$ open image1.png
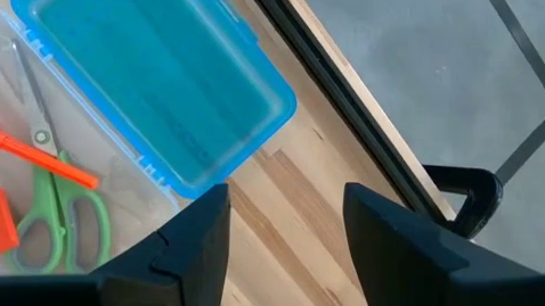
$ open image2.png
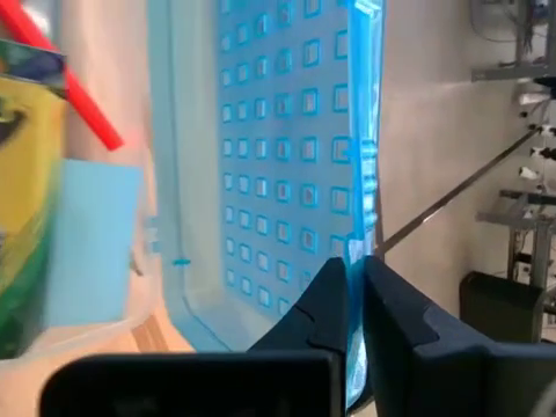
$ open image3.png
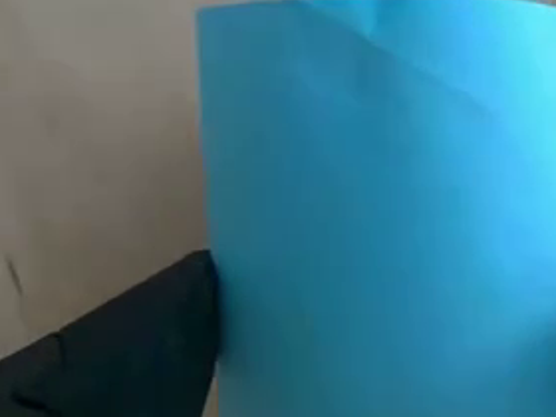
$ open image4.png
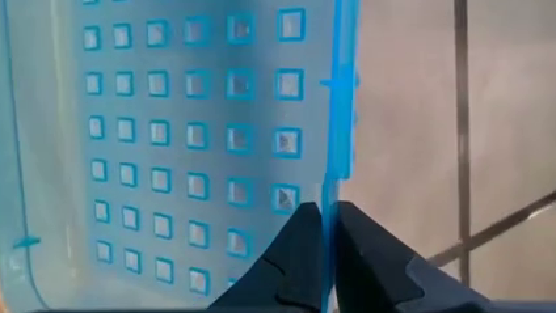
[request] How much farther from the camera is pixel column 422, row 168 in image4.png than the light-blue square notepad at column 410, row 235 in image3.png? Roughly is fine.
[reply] 1397 mm.
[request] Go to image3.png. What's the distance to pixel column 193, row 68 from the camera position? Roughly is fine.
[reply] 122 mm.
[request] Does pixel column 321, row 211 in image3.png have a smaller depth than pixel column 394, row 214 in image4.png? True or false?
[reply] True.
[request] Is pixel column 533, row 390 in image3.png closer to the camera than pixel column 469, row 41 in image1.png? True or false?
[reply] True.
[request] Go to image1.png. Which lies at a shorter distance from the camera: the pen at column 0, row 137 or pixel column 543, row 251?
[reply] The pen at column 0, row 137.
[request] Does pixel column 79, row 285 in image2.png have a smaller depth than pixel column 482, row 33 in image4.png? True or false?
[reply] True.
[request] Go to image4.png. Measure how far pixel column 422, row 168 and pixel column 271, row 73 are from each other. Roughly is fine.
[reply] 1436 mm.
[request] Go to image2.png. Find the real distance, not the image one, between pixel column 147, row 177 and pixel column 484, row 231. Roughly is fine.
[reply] 3132 mm.
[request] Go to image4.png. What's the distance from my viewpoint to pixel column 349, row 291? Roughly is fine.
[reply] 80 mm.
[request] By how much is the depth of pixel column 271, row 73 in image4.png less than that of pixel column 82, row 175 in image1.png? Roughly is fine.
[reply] 150 mm.
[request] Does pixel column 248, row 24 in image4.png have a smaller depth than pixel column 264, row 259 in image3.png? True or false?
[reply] False.
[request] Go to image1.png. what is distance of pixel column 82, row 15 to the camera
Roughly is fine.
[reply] 299 mm.
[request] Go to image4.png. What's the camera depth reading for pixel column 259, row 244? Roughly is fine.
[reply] 142 mm.
